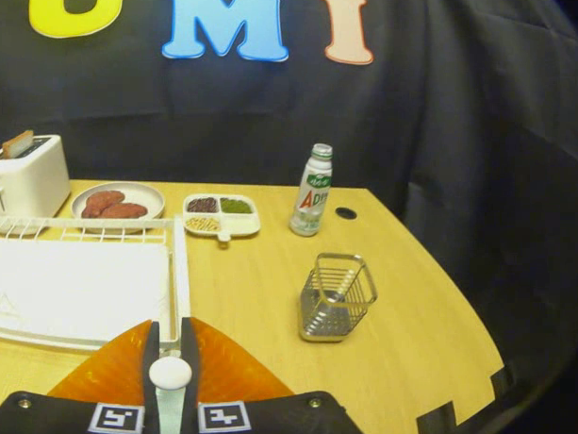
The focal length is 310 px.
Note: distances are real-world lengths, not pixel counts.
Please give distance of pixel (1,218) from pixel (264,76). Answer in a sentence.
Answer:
The direct distance between pixel (1,218) and pixel (264,76) works out to 78.2 centimeters.
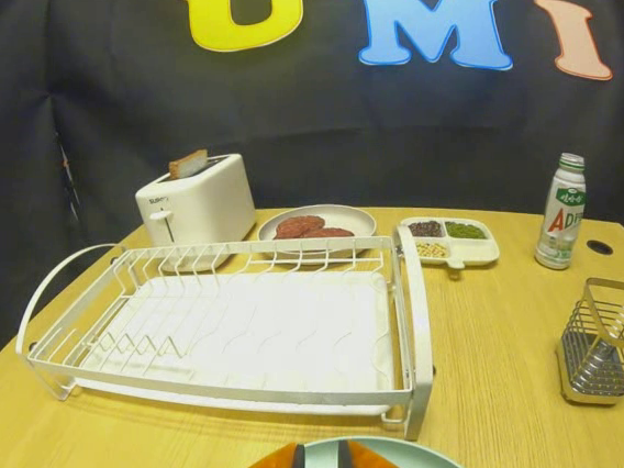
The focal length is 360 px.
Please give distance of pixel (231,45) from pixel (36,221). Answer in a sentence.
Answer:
The direct distance between pixel (231,45) and pixel (36,221) works out to 72.7 centimeters.
